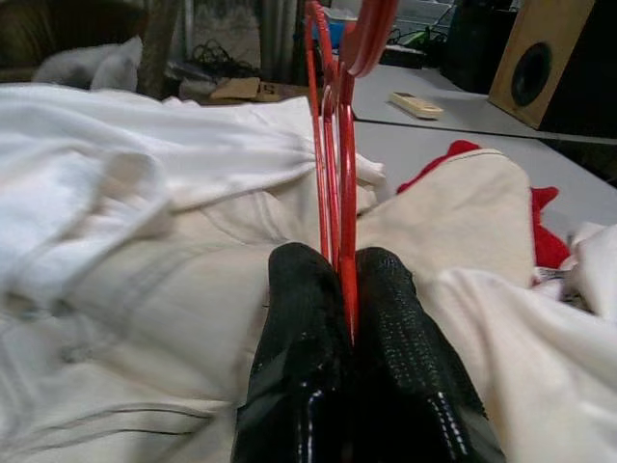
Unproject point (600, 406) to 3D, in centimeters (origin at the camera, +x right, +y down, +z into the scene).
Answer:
(8.8, 5.4, 12.0)

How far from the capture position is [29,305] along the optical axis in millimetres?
162

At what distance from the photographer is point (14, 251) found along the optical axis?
15.9 cm

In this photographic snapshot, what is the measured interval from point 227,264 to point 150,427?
6.2 centimetres

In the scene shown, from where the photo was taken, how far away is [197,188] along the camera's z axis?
0.763 ft

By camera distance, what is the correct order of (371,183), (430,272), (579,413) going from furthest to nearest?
(371,183) > (430,272) > (579,413)

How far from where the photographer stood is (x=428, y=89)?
863 millimetres

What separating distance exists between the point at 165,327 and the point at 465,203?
0.570ft

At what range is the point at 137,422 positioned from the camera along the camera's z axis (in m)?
0.133

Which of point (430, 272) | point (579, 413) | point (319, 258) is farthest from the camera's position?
point (430, 272)

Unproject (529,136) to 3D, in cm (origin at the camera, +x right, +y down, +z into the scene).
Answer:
(37.5, -15.7, 66.6)

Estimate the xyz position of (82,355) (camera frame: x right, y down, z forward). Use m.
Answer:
(-0.091, 0.051, 0.157)

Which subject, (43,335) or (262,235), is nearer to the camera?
(43,335)

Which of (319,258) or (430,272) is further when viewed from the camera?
(430,272)

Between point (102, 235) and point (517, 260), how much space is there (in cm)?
18.3

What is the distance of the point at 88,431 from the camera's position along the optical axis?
0.126 m

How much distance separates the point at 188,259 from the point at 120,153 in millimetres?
68

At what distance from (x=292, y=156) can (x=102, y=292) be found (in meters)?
0.159

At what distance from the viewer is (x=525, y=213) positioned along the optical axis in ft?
0.693

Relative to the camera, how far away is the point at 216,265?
6.16 inches

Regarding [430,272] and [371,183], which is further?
[371,183]

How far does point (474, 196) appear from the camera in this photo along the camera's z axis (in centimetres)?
23.6

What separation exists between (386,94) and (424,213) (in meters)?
0.620
